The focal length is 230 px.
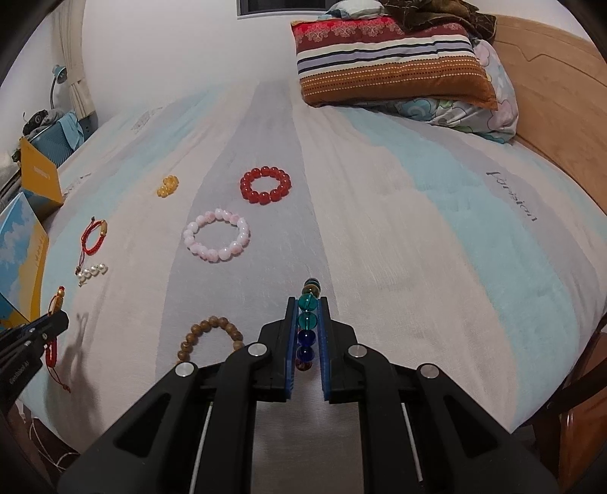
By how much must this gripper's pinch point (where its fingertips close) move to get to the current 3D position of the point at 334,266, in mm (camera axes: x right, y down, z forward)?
(20, -20, 73)

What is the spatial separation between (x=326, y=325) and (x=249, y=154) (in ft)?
1.187

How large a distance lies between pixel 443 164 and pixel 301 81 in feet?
1.946

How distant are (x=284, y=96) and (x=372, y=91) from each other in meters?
0.337

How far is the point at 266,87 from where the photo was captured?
0.847 metres

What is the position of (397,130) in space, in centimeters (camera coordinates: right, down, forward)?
(21.5, -28.8, 49.6)

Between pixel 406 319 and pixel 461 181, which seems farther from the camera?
pixel 461 181

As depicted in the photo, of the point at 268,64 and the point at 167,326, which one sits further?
the point at 268,64

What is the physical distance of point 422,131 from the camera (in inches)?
20.25

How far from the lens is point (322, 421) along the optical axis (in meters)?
0.117

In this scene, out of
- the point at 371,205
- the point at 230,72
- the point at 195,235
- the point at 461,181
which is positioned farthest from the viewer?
the point at 230,72

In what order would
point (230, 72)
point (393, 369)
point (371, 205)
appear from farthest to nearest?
point (230, 72), point (371, 205), point (393, 369)

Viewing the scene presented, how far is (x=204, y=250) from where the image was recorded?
0.206m

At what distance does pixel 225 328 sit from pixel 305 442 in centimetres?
9.9

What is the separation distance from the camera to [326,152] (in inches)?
14.61

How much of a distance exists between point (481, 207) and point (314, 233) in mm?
240

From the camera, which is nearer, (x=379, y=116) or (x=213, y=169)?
(x=213, y=169)

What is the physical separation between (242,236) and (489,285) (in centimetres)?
24.9

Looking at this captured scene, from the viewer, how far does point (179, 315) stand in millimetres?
165

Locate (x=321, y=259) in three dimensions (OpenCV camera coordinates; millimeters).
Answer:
(10, 10, 208)

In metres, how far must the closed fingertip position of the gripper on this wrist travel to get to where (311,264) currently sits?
0.078

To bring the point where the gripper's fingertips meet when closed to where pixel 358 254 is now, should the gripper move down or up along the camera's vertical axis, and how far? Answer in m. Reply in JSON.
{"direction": "up", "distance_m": 0.030}

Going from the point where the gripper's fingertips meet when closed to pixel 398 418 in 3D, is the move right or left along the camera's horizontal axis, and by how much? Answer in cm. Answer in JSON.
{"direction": "right", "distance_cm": 2.1}

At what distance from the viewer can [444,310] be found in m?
0.167

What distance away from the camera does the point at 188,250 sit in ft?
0.703

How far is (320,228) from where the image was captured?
0.235 m

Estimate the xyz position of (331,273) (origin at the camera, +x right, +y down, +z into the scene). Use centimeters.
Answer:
(1.8, 2.2, 19.7)
